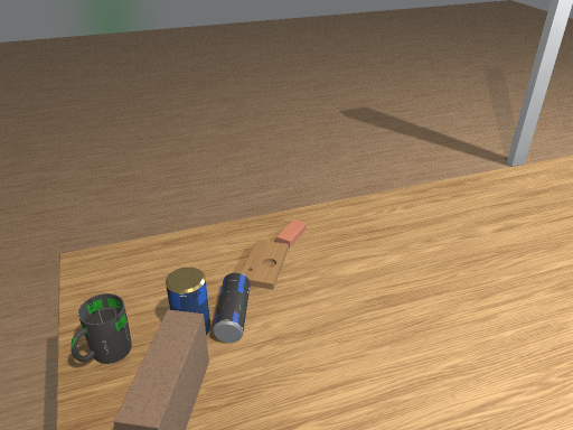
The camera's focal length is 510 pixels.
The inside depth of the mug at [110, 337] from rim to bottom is 9 centimetres.
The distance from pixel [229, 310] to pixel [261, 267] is 17 centimetres.
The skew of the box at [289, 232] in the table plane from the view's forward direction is 29°.
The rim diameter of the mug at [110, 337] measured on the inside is 7 centimetres.
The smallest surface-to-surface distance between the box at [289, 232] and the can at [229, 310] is 16 centimetres.
